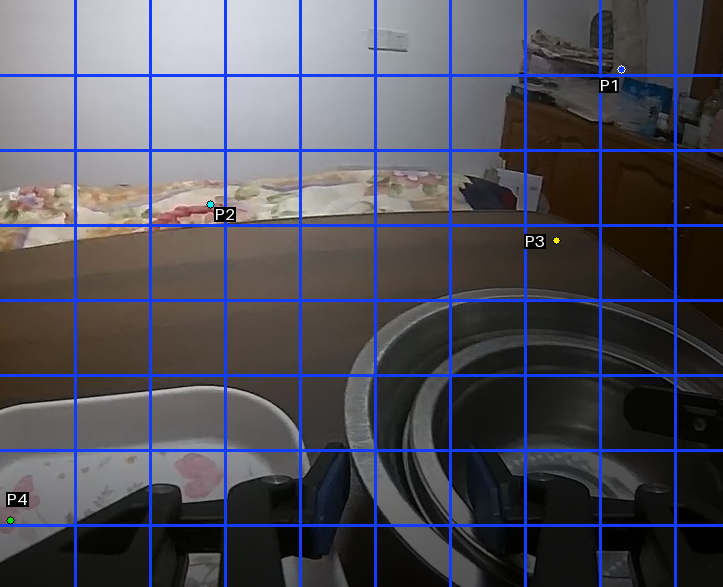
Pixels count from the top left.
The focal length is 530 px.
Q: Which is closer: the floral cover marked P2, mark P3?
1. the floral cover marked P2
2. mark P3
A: 2. mark P3
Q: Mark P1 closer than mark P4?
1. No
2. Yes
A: 1. No
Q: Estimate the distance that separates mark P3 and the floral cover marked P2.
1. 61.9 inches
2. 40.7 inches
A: 2. 40.7 inches
